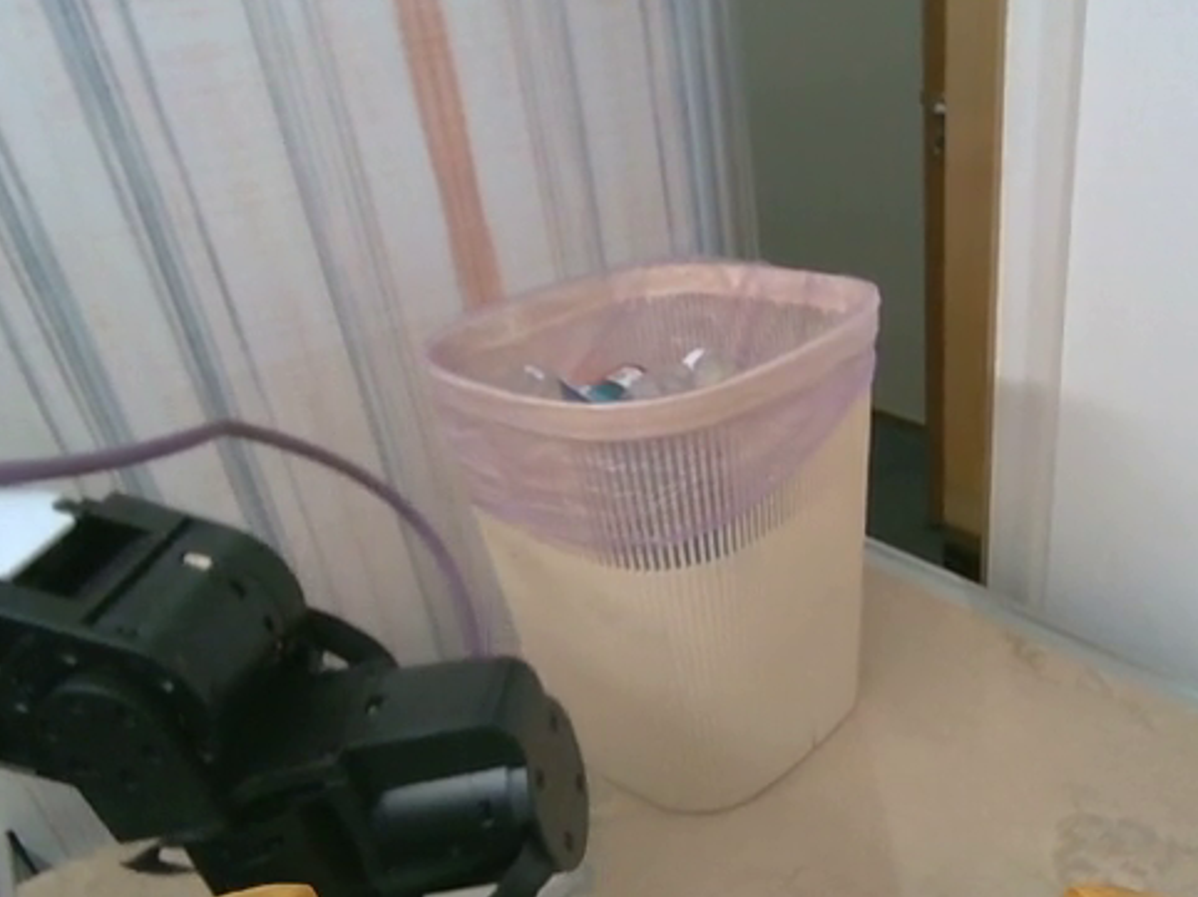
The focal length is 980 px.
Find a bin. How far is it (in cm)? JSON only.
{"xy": [687, 560], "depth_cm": 54.7}
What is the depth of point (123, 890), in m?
0.667
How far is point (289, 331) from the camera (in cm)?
73.6
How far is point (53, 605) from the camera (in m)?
0.249
